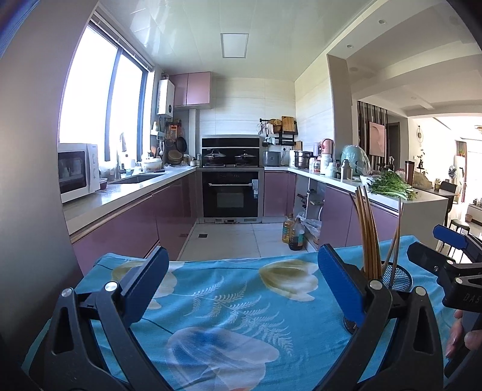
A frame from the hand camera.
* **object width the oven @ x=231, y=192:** 81 centimeters
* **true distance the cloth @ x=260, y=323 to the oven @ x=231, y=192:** 224 centimeters
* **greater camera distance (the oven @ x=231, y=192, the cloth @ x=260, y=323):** the oven
